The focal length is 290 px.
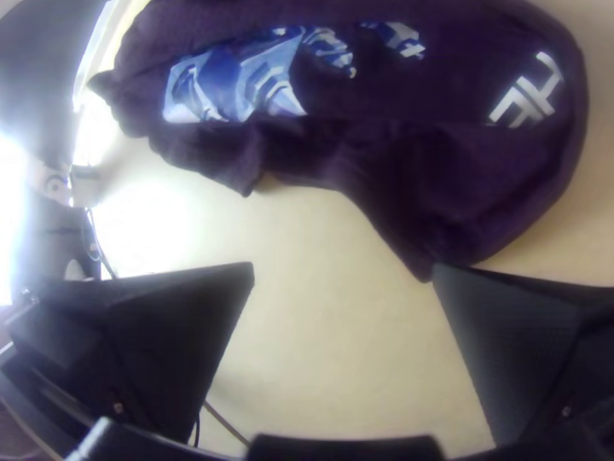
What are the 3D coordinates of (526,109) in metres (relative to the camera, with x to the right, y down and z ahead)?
(0.116, -0.062, 0.114)

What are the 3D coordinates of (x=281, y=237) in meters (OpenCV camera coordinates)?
(-0.020, 0.006, 0.230)

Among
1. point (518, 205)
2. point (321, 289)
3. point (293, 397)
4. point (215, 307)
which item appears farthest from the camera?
point (293, 397)

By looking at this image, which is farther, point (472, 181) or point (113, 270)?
point (113, 270)

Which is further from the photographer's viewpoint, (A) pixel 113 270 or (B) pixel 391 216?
(A) pixel 113 270

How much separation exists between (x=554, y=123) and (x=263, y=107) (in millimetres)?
189

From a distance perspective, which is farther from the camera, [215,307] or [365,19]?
[365,19]

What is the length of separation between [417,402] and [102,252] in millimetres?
540

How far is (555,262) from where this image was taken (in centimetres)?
13.0

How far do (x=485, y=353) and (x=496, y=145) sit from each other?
10.9 centimetres

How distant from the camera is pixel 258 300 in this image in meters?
0.248

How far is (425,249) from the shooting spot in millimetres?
146

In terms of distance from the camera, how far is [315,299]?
0.219 m

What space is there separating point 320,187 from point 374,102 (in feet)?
0.234

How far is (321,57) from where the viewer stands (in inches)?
6.36

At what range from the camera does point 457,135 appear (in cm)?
13.5

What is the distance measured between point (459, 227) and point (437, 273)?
0.050 m

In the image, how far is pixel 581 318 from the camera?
0.034 metres

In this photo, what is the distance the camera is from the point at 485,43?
0.386 ft

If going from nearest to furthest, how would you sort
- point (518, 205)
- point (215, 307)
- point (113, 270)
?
point (215, 307) < point (518, 205) < point (113, 270)

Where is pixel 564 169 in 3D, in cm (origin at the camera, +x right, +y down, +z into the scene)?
(14.6, -3.0, 11.6)

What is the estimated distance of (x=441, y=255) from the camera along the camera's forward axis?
0.142m

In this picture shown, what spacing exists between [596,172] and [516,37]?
98mm
